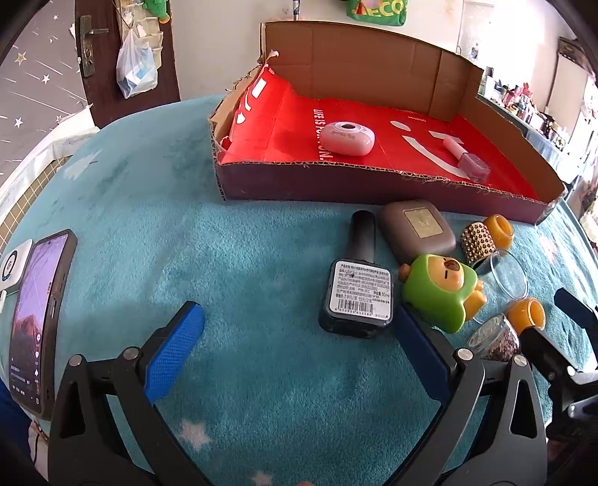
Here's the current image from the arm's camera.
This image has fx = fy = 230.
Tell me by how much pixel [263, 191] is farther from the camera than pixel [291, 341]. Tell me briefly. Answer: Pixel [263, 191] is more remote from the camera than pixel [291, 341] by 2.0 in.
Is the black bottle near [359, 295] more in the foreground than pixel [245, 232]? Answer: yes
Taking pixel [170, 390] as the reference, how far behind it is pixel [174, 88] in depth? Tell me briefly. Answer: The depth of pixel [174, 88] exceeds that of pixel [170, 390] by 37.2 in.
